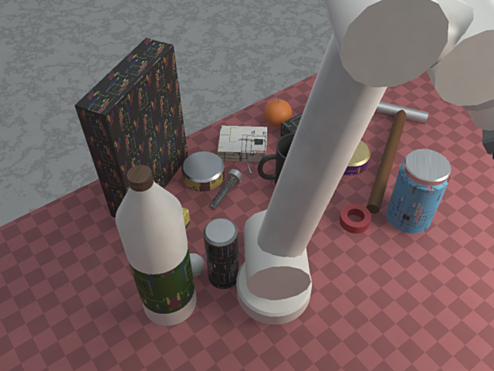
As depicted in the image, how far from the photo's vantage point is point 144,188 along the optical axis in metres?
0.61

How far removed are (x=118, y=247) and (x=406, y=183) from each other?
51.8cm

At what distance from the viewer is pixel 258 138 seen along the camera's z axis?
106.6 cm

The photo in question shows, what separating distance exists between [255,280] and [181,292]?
0.386 feet

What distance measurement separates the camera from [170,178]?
40.32 inches

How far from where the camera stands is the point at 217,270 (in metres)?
0.81

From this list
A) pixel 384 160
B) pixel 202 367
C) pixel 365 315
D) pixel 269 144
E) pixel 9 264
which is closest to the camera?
pixel 202 367

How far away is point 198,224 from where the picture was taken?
95.1cm

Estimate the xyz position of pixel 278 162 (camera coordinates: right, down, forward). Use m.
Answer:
(0.059, -0.043, 0.959)

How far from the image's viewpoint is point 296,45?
9.047 ft

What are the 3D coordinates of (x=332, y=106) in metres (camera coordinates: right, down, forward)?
(0.088, -0.082, 0.523)

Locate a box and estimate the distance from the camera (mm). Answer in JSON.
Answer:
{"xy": [135, 120], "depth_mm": 830}

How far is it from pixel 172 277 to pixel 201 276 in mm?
163

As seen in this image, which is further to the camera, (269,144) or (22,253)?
(269,144)

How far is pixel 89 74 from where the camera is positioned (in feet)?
8.52

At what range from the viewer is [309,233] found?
2.258 feet

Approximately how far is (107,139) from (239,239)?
0.983 feet

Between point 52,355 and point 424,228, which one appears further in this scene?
point 424,228
